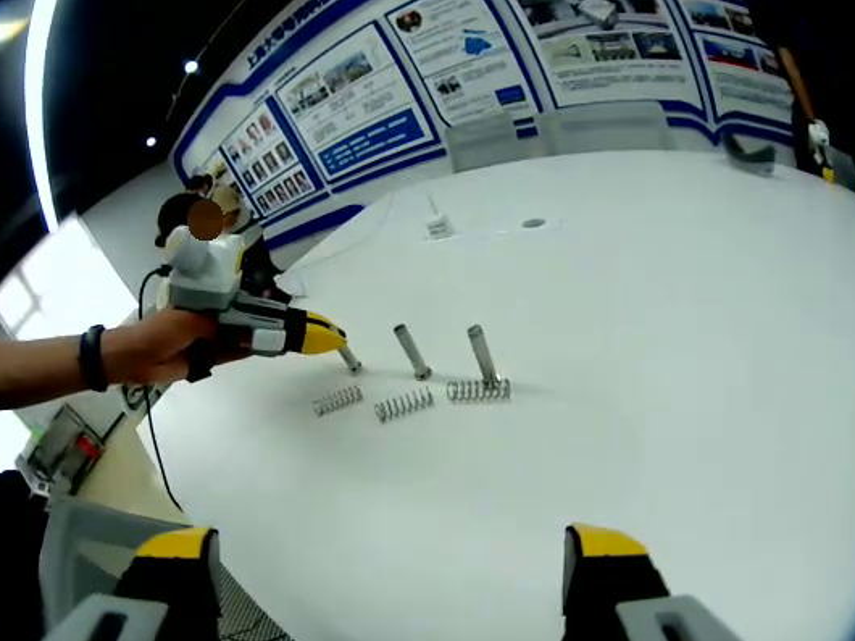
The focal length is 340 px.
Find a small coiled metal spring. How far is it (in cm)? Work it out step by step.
Location: (478, 391)
Endpoints: (447, 393), (510, 389)
Size in the image = √((510 − 447)² + (393 − 389)²) = 63 px
Physical size ≈ 5.3 cm
Depth = focal length × physical size ÷ size in the image = 340 × 5.3 ÷ 63 = 28.6 cm
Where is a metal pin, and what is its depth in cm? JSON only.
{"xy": [404, 335], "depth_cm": 28.9}
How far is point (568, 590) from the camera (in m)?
0.08
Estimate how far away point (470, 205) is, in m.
0.66
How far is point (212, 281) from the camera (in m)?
0.26
